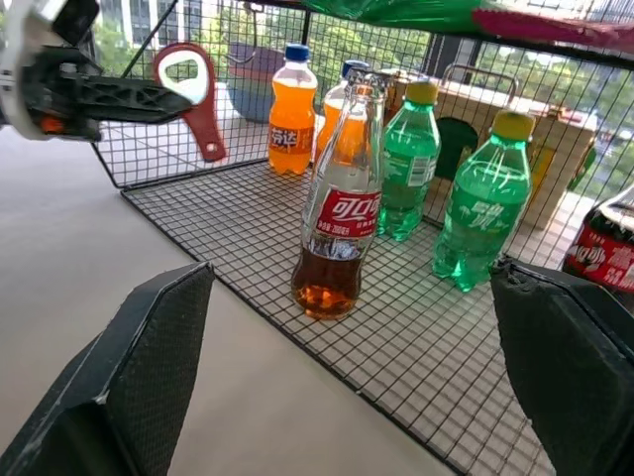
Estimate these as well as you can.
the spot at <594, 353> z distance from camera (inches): 2.4
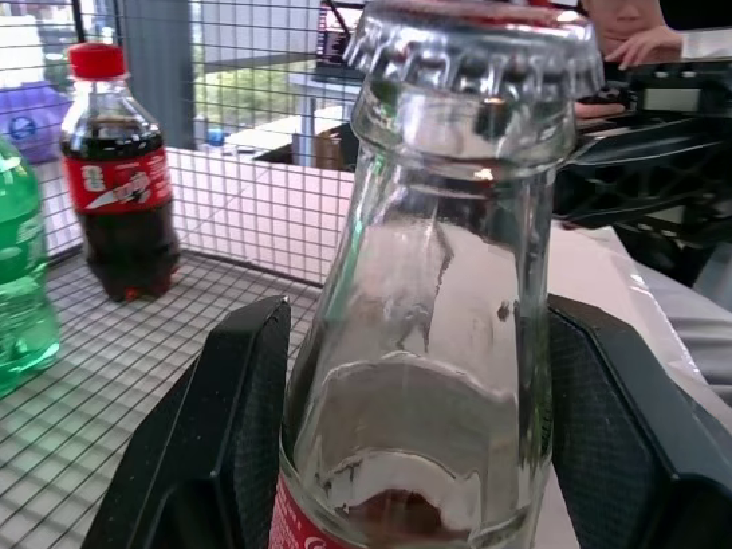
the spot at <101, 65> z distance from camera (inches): 11.4
